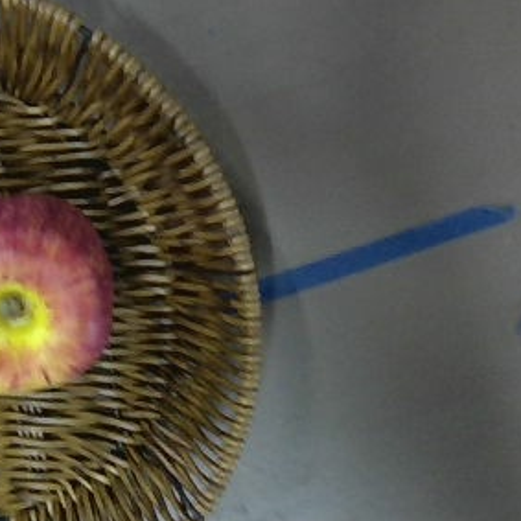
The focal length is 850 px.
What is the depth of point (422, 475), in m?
0.348
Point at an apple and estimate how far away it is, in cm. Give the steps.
Pixel: (13, 302)
Endpoints: (13, 196), (13, 393)
Apparent size = 393 - 196 = 197 px
True size ~ 6.5 cm
Depth = focal length * true size / apparent size = 850 * 6.5 / 197 = 28.0 cm
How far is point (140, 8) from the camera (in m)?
0.327
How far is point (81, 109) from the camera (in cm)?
32.0
